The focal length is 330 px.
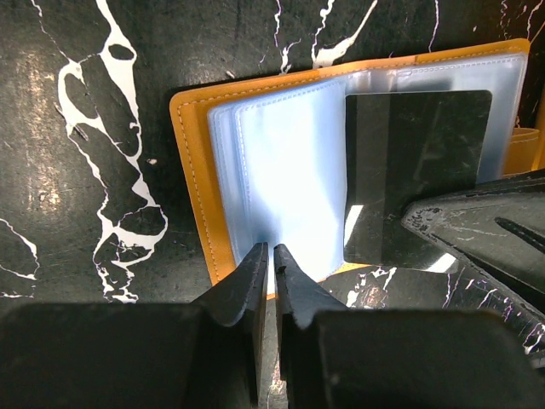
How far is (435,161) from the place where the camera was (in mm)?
139

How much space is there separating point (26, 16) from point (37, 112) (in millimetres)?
27

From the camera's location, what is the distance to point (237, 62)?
12.1 centimetres

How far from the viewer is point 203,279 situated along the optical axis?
0.503 feet

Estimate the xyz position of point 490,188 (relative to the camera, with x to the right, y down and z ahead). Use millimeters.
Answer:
(88, -8, 134)

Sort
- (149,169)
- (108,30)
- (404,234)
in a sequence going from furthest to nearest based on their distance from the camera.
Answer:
(404,234)
(149,169)
(108,30)

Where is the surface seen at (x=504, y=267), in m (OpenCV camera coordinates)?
(0.096, 0.025, 0.136)

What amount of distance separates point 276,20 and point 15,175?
0.105m

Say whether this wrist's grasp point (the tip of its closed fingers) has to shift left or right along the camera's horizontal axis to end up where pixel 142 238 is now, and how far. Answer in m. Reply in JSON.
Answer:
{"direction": "left", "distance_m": 0.051}

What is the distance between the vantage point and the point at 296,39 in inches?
4.93

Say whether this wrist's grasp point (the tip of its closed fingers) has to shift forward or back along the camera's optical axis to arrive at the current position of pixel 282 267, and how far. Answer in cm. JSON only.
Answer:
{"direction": "back", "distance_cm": 3.1}

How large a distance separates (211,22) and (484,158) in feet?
0.425

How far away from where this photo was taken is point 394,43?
140 mm

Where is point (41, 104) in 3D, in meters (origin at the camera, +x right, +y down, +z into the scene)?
(-0.075, -0.033, 0.106)

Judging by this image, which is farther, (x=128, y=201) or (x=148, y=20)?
(x=128, y=201)

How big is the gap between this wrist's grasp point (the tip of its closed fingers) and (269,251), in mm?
0

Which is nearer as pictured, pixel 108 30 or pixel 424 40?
pixel 108 30

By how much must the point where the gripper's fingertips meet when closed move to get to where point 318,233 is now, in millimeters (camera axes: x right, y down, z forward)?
(23, -7, 7)

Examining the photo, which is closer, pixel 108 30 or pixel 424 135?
pixel 108 30

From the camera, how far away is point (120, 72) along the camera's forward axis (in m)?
0.110

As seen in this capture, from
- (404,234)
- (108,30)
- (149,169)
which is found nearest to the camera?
(108,30)

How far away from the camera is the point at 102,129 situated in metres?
0.114

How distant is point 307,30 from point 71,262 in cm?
12.8

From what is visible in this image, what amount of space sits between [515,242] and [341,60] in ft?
0.329

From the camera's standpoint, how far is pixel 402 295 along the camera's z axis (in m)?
0.209

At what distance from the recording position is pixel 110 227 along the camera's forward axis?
0.422ft

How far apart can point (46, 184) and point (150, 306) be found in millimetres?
105
